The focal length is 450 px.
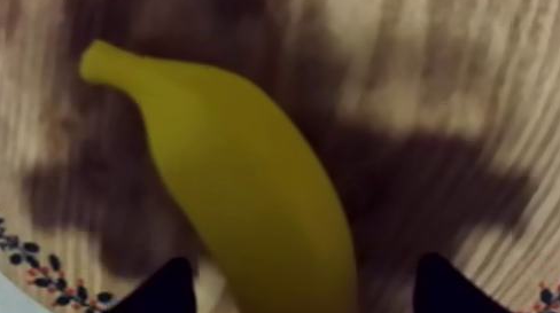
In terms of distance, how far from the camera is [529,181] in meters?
0.12

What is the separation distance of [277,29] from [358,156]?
4.1cm

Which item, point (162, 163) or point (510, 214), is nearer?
point (162, 163)

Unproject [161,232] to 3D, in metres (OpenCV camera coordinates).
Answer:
(-0.039, 0.024, 0.139)

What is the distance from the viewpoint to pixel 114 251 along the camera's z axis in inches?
5.64

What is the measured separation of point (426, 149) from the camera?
0.12 metres

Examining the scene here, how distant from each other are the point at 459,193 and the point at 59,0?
12.7 centimetres

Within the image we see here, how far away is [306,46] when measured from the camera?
109mm

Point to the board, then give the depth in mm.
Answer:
(521, 83), 105 mm

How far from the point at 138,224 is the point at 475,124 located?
0.11 m

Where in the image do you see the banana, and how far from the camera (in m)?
[253, 204], 0.095 m

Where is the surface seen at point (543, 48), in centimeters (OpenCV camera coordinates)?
(6.8, -2.9, 10.0)

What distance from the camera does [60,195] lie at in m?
0.14

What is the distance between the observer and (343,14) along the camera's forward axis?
0.10 metres

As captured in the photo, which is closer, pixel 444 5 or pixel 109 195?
pixel 444 5

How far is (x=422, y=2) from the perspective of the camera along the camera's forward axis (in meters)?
0.10

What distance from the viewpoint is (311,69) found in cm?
11.1
